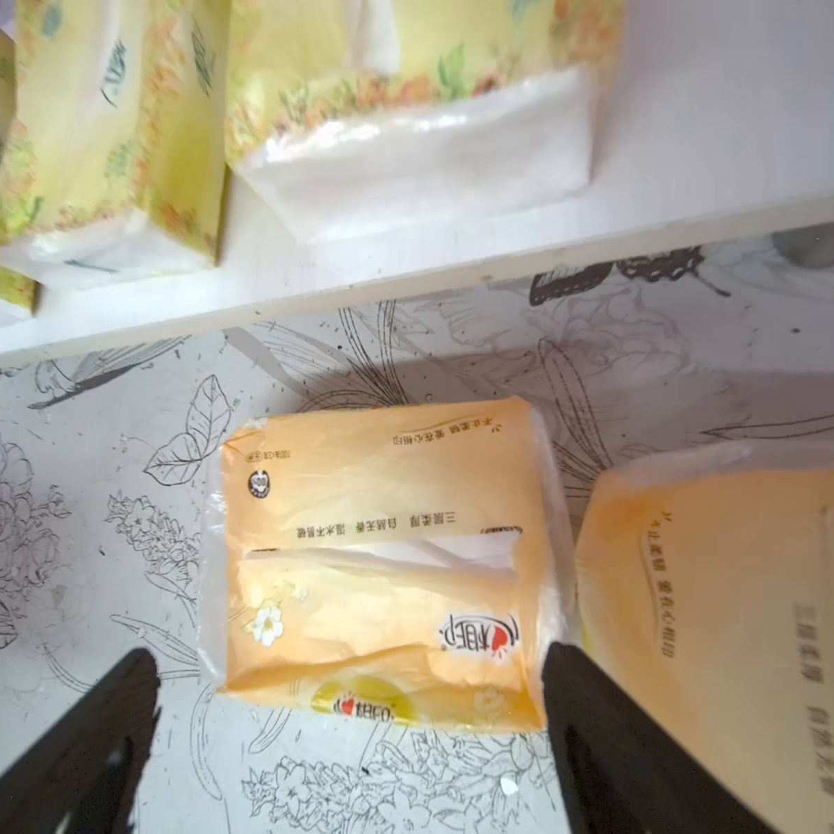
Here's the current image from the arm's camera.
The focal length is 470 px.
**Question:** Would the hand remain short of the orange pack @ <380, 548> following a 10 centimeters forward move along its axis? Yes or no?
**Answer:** no

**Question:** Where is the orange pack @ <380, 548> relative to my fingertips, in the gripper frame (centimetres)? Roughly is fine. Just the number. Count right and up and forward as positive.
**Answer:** [1, -3, 7]

